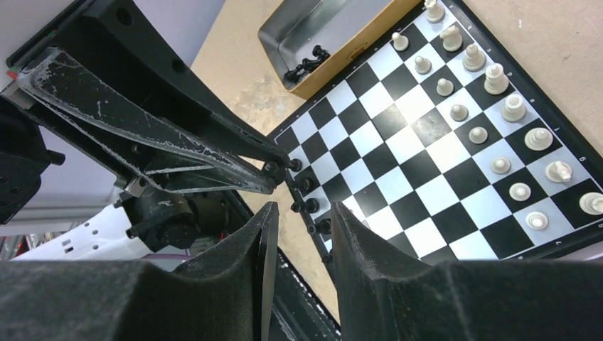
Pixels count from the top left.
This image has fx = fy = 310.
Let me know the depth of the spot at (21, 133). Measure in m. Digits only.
0.217

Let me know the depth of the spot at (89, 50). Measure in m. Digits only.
0.150

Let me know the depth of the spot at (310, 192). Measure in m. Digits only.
0.397

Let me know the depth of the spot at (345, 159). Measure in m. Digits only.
0.372

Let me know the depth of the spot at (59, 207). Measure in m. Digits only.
0.626

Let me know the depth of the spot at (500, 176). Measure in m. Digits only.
0.284

